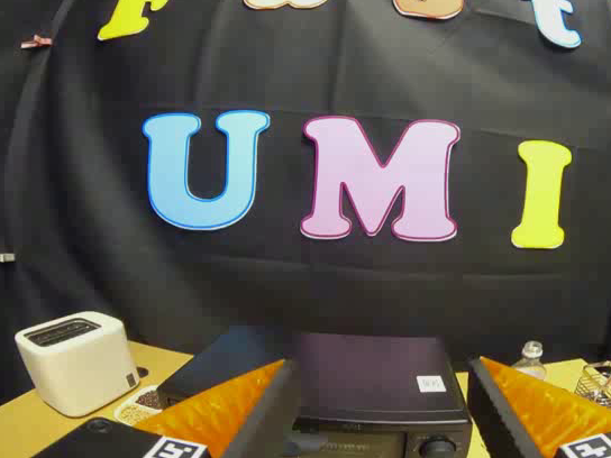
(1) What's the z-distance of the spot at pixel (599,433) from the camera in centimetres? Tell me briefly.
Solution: Approximately 5.9 centimeters.
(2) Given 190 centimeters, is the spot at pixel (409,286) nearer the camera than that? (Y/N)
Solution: Y
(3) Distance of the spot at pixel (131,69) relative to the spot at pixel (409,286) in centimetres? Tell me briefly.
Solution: Around 98.5 centimeters, point to point.
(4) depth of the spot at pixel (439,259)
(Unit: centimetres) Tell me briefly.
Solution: The spot at pixel (439,259) sits about 83.0 centimeters away.
